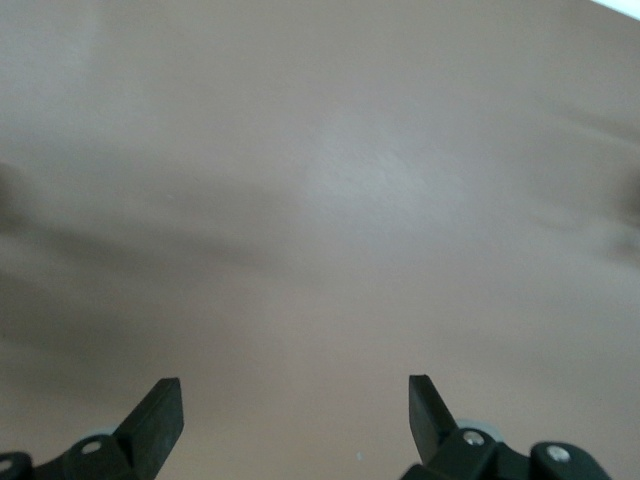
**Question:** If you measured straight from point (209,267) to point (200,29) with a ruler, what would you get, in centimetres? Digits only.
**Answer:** 27.9

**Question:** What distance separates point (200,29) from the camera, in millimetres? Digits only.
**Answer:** 437

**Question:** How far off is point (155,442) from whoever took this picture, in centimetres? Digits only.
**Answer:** 12.5

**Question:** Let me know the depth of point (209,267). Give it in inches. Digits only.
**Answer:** 19.1

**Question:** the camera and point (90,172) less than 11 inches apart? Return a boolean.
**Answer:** False

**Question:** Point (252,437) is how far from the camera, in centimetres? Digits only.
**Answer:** 53.0

